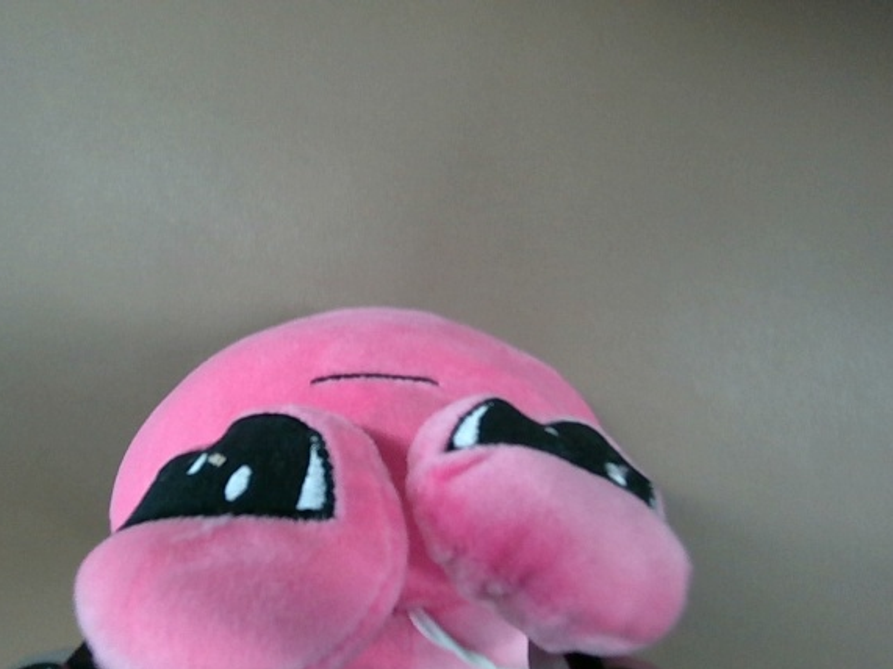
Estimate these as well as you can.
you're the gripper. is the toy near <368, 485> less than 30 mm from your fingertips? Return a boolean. false
